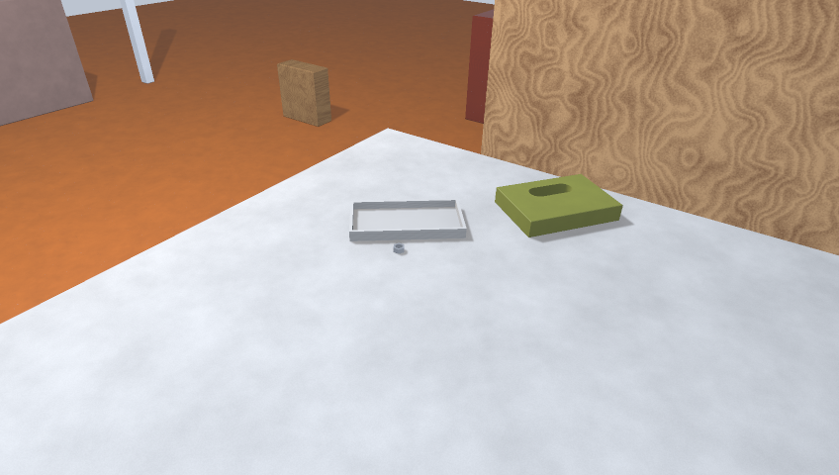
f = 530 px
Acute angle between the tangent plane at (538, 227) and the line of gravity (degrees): 0 deg
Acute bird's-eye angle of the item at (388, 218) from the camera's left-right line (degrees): 5 deg
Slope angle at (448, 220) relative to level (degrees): 0 deg
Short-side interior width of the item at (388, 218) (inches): 2 inches
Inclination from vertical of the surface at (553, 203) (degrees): 90 deg
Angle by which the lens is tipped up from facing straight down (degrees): 57 deg
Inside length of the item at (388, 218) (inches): 4 inches
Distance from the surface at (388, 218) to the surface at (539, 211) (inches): 6 inches
